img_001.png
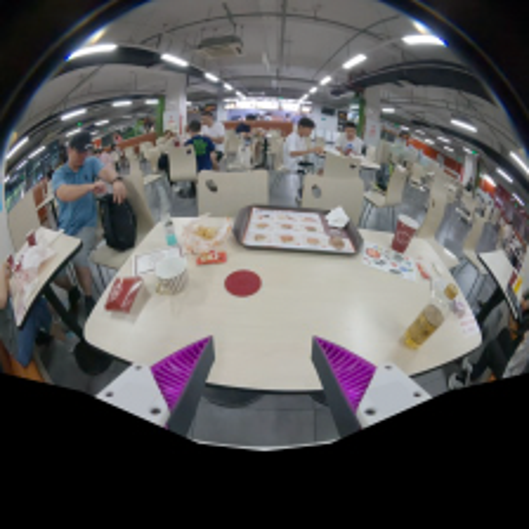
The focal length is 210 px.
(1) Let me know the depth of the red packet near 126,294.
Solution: 403 mm
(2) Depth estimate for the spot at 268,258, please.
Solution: 591 mm
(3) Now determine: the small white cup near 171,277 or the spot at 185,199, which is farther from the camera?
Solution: the spot at 185,199
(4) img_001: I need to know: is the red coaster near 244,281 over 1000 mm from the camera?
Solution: no
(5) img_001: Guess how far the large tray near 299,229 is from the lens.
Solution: 708 mm
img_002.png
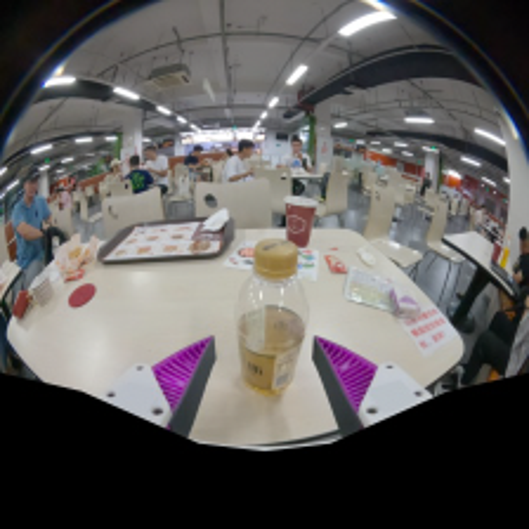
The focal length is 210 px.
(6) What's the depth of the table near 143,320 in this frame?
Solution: 297 mm
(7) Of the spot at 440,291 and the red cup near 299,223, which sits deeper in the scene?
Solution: the spot at 440,291
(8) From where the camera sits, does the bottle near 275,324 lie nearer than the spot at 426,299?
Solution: yes
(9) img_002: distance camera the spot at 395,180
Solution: 3175 mm
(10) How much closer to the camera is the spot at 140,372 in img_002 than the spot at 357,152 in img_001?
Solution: 2167 mm
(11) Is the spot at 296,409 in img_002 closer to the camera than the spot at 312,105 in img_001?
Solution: yes
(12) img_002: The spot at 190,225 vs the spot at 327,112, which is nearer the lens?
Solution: the spot at 190,225
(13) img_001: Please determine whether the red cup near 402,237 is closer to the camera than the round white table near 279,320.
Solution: no
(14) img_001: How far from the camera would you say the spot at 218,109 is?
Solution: 5679 mm
